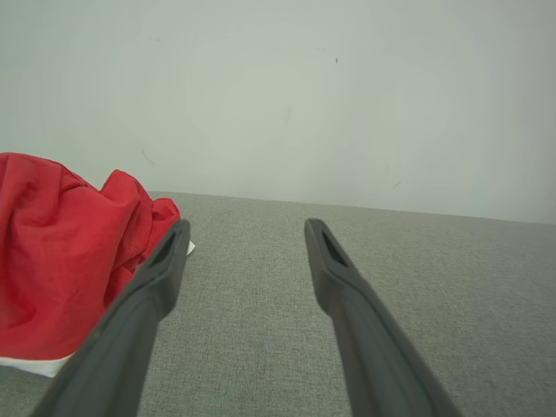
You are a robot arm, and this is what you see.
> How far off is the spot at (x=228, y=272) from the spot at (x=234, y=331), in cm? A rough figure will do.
Approx. 7 centimetres
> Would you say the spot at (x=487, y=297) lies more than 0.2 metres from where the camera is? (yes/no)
Yes
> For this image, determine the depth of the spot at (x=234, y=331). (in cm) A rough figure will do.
Approx. 23 centimetres
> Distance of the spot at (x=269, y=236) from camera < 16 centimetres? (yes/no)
No
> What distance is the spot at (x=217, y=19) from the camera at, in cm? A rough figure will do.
Approx. 52 centimetres
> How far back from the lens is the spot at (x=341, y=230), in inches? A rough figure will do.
Approx. 16 inches
